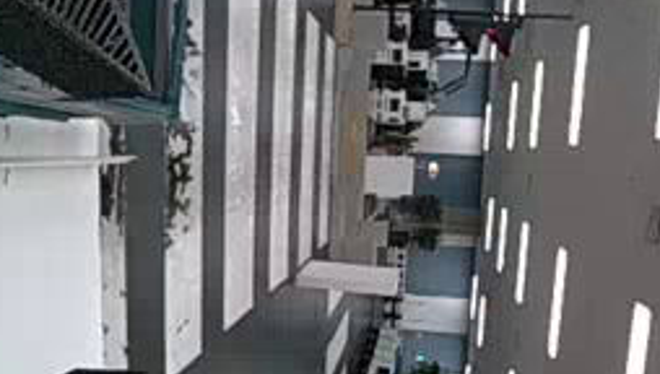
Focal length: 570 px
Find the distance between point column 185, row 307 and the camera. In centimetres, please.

270.0 centimetres.

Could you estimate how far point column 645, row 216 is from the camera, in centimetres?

397.2 centimetres.

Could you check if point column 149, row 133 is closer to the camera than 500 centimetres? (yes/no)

Yes.

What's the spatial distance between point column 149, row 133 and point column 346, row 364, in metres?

7.419 metres.

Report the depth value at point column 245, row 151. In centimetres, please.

348.8 centimetres.

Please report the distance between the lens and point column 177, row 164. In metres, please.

2.570 metres.

